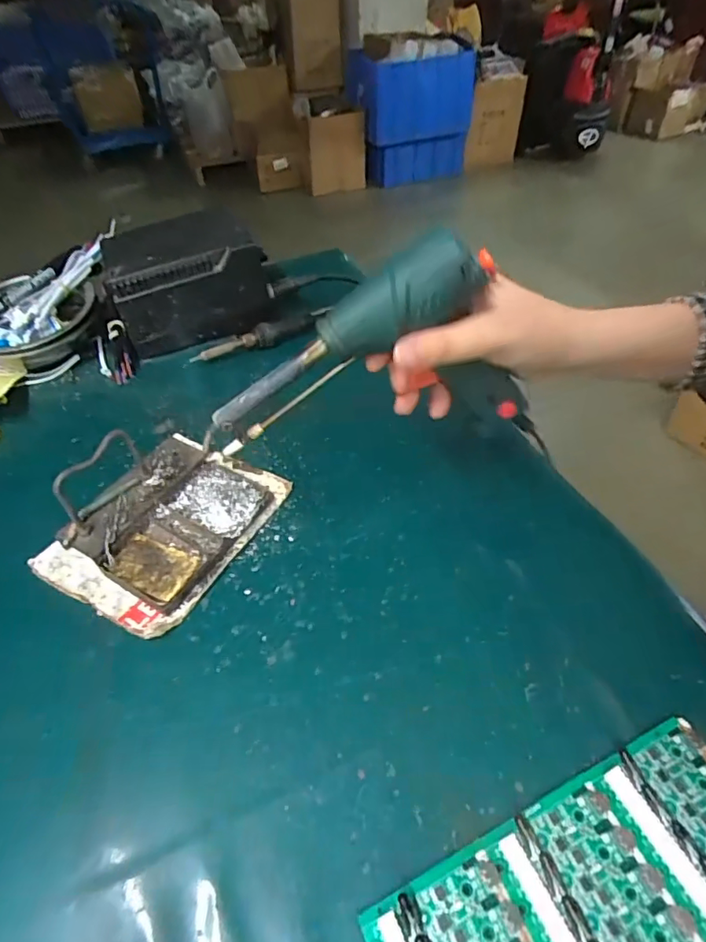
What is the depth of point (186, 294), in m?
0.476
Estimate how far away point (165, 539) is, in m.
0.319
